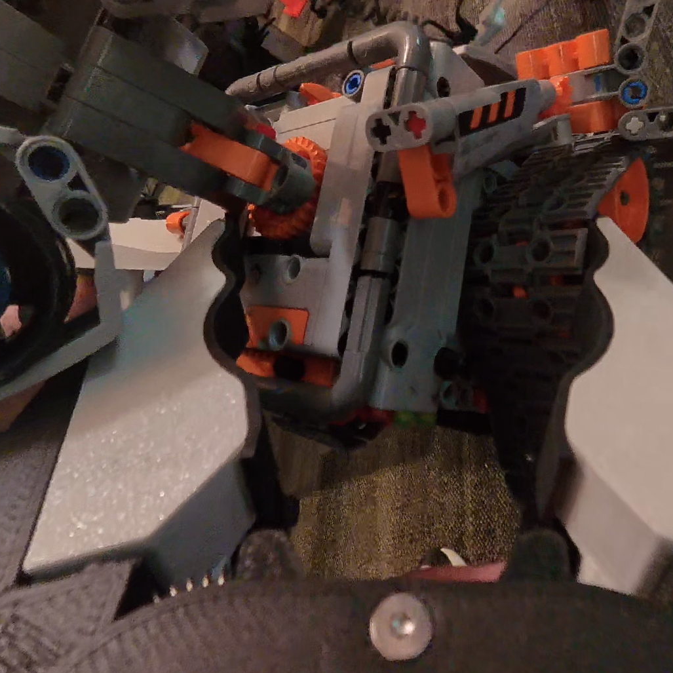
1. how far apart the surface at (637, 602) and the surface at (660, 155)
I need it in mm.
145
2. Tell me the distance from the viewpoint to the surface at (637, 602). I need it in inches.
2.1
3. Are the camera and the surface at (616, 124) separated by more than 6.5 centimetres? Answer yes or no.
Yes.
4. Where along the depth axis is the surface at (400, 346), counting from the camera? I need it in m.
0.122
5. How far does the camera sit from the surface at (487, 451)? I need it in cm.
87.1
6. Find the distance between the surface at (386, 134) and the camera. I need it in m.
0.108
